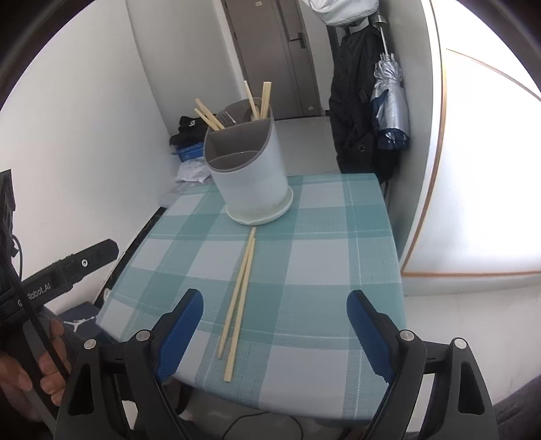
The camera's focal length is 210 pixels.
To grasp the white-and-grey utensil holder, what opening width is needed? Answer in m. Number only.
0.101
